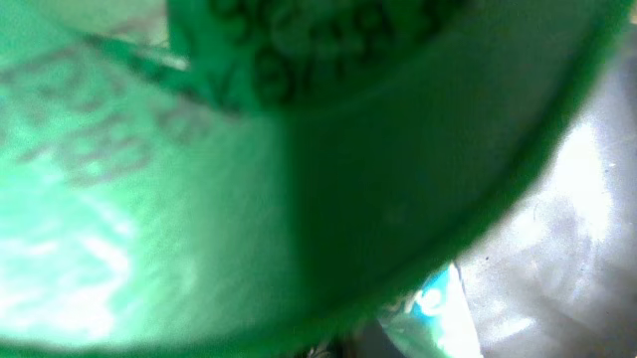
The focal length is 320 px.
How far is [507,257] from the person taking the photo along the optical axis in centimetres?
11.6

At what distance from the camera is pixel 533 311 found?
11.8 centimetres

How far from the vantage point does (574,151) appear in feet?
0.361

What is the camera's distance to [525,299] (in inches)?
4.64

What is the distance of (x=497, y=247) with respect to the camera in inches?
4.55

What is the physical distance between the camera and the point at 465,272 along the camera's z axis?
0.379 feet

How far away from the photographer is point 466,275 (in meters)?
0.116
